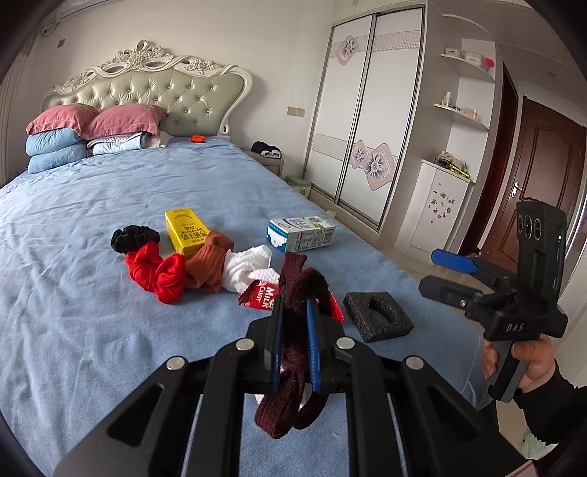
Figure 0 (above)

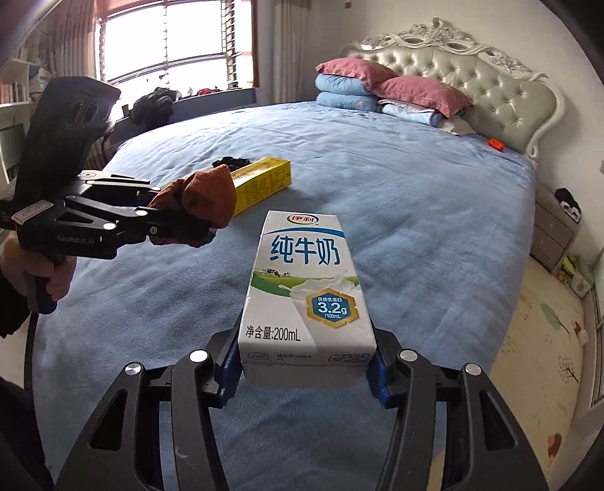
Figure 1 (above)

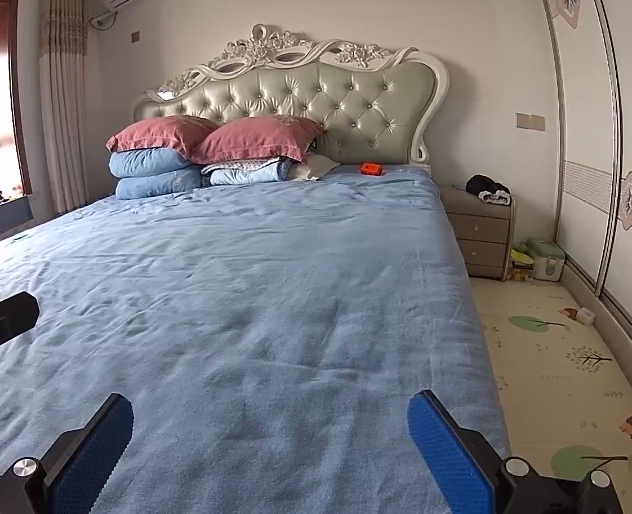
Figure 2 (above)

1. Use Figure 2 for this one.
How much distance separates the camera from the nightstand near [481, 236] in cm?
163.1
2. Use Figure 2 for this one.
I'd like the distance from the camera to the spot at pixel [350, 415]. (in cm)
25.5
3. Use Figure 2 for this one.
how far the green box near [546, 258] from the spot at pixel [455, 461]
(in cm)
203.1
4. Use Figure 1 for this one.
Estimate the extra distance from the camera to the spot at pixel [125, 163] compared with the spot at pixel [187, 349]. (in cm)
46.2
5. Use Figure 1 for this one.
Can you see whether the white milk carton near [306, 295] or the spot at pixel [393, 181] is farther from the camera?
spot at pixel [393, 181]
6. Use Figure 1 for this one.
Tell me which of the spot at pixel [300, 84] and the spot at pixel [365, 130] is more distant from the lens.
spot at pixel [300, 84]
